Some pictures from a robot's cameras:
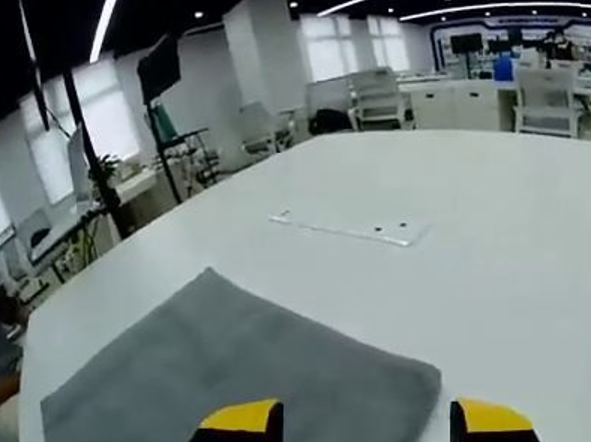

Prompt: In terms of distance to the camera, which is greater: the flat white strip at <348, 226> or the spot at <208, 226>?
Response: the spot at <208, 226>

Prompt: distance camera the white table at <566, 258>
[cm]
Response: Estimated at 24.5 cm.

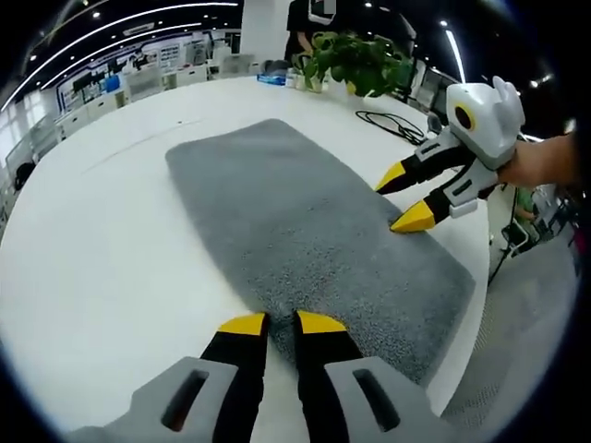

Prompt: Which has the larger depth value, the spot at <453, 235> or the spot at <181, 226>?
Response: I'd go with the spot at <453, 235>.

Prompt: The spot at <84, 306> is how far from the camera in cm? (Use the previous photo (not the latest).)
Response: Close to 53.4 cm.

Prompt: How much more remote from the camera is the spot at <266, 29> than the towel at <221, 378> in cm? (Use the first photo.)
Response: My estimate is 383.4 cm.

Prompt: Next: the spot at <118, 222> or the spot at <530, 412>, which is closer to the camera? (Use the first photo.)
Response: The spot at <530, 412> is closer.

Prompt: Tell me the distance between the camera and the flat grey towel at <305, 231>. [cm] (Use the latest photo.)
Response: Roughly 16.0 cm from the viewpoint.

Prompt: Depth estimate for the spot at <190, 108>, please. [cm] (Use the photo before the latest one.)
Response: Roughly 460.8 cm.

